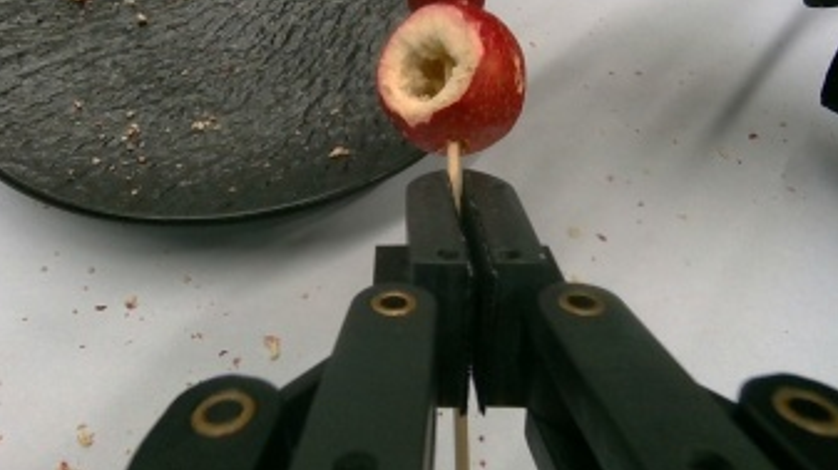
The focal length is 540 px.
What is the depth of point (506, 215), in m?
0.090
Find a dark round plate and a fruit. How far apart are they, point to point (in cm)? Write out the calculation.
Dark round plate: pixel (165, 100), depth ~ 20.8 cm
Fruit: pixel (453, 58), depth ~ 9.8 cm
Difference across the image ~ 10.1 cm
Depth difference = 20.8 - 9.8 = 11.0 cm
Straight-line distance = sqrt(difference across the image**2 + depth difference**2) = sqrt(10.1**2 + 11.0**2) = 14.9 cm
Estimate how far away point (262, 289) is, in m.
0.169
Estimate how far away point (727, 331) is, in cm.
16.8
